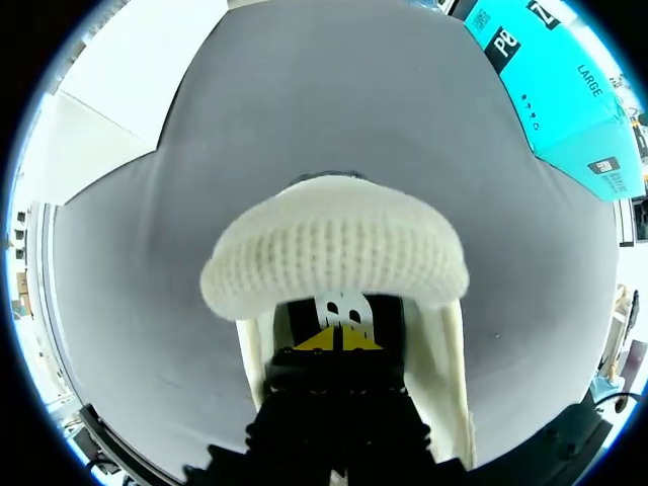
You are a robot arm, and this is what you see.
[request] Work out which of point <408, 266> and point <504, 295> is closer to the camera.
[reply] Point <408, 266>.
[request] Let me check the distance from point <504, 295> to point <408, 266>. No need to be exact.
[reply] About 16 cm.
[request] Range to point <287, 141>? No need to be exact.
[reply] About 14 cm.
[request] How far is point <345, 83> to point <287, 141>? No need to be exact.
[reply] About 7 cm.
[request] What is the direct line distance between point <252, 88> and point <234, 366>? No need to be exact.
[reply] About 23 cm.
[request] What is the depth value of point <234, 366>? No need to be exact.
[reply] About 13 cm.
